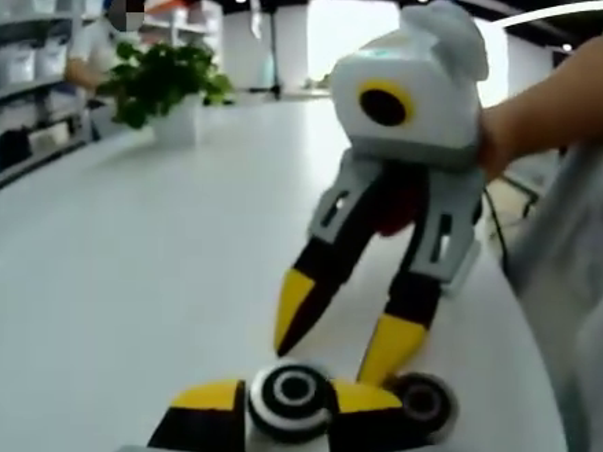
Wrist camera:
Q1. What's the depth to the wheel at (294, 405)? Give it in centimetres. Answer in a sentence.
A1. The wheel at (294, 405) has a depth from the camera of 10.9 centimeters.

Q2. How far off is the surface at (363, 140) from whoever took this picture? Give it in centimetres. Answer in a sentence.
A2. The surface at (363, 140) lies at roughly 15.1 centimeters from the camera.

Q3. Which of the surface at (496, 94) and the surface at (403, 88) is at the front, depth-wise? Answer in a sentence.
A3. Depth-wise, of the surface at (496, 94) and the surface at (403, 88), the nearer is the surface at (403, 88).

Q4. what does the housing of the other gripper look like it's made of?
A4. Hard plastic

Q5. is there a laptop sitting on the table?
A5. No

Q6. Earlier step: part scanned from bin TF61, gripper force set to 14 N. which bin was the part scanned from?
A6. TF61

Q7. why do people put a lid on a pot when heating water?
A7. It traps heat and steam so the water boils faster.

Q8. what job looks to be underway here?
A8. Two grippers seem to be picking up or handling small round ringed parts on a white table.

